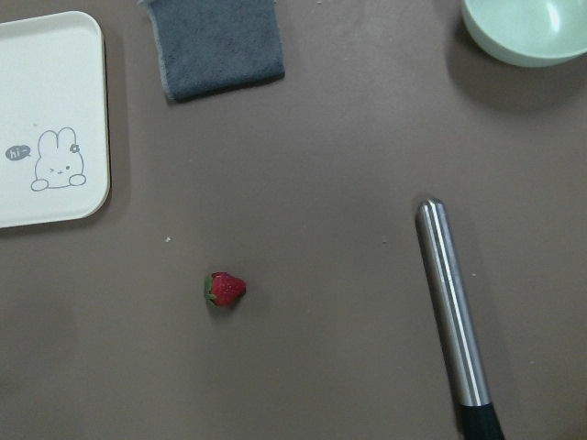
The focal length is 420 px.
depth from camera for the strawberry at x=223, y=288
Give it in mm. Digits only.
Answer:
370
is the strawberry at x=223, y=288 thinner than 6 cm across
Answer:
yep
